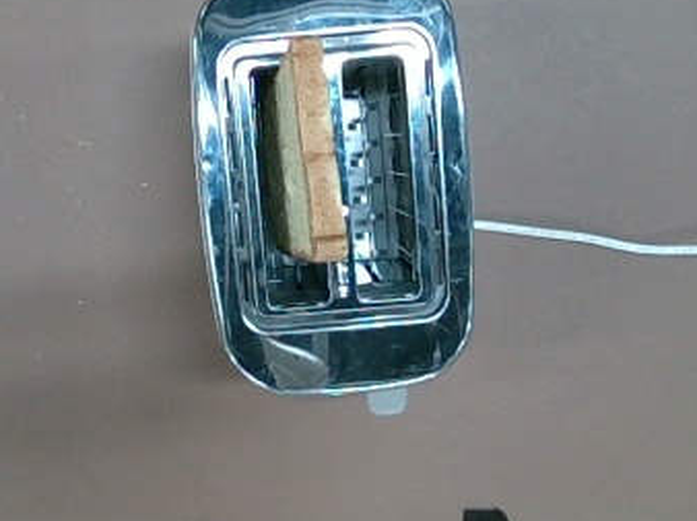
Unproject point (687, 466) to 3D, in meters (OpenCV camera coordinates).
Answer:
(0.281, 0.171, 0.691)

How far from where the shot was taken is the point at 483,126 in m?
0.638

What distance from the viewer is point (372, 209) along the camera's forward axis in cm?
51.7

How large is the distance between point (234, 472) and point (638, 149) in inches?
16.52

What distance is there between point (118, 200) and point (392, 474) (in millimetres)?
319

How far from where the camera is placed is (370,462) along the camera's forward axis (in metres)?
0.672

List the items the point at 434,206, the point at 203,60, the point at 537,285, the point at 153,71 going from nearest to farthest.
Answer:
the point at 203,60, the point at 434,206, the point at 153,71, the point at 537,285

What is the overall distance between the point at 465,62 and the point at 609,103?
4.68 inches

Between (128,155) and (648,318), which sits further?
(648,318)

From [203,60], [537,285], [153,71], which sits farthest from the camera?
[537,285]

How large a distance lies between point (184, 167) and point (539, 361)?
0.328 metres

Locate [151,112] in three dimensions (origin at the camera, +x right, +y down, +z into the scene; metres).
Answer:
(-0.156, -0.118, 0.618)

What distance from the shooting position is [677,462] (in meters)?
0.690

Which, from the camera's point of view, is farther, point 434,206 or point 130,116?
point 130,116

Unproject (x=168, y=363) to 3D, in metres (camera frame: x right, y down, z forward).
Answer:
(-0.148, 0.084, 0.647)

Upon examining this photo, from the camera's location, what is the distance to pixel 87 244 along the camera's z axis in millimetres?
629

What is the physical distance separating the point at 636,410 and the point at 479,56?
318mm

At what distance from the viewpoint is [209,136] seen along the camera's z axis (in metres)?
0.446

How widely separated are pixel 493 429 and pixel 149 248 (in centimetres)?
31.9

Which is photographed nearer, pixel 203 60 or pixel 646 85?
pixel 203 60

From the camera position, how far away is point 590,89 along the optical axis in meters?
0.640

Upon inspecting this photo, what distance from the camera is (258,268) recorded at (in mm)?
464

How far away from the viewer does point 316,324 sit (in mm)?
466
